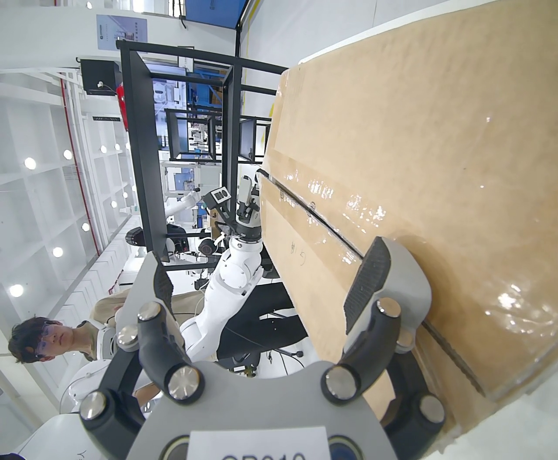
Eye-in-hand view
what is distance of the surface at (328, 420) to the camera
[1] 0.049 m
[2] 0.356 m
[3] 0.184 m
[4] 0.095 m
[1] 0.049 m
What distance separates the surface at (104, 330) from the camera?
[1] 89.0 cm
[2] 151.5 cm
[1] 89.0 cm
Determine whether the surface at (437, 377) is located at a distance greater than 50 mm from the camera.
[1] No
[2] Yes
[2] Yes
